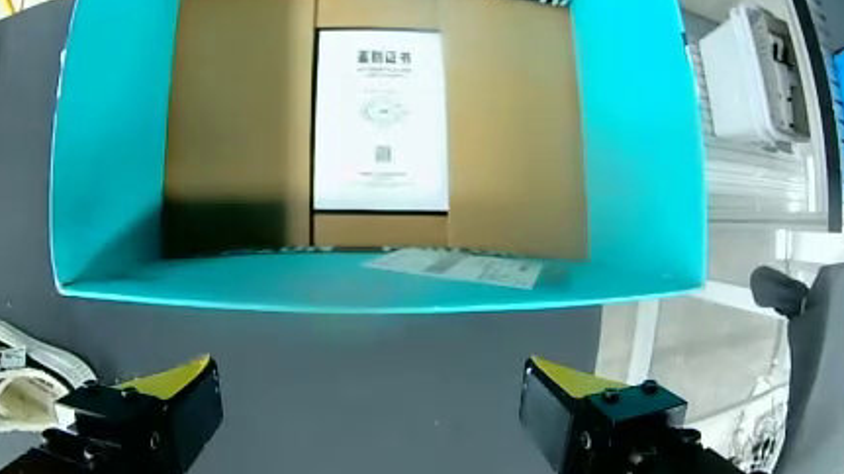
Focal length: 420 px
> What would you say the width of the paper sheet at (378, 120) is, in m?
About 0.113 metres.
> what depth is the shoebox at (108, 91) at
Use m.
It's about 0.241 metres away.
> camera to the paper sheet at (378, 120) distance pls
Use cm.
34.8 centimetres, roughly.
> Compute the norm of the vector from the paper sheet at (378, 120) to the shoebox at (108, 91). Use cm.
Estimated: 22.1 centimetres.
